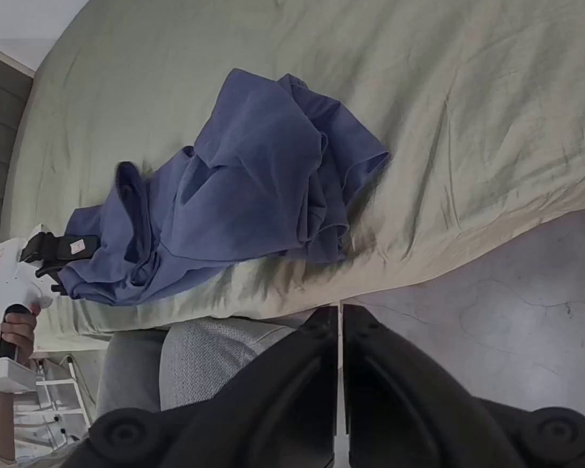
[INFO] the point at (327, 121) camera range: 9 inches
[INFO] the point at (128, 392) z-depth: 13 inches
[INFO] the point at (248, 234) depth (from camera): 8 inches
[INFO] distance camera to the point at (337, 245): 9 inches
